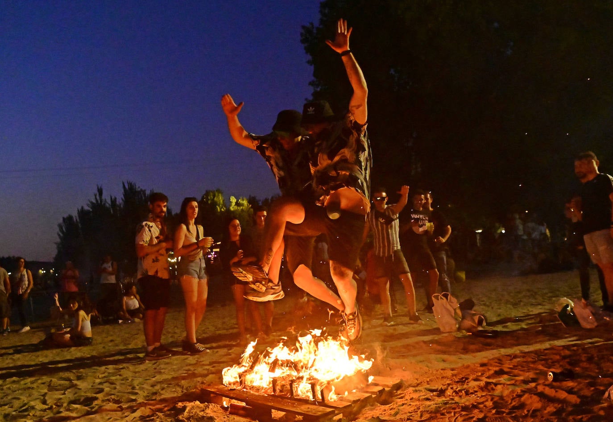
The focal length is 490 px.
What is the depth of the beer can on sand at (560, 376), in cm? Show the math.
Edge pixels: (546, 377), (574, 374)
True size ≈ 19.5 cm
Apparent size = √((574 - 546)² + (377 - 374)²) = 28 px
Distance from the camera = focal length × true size / apparent size = 490 × 19.5 / 28 = 341.2 cm
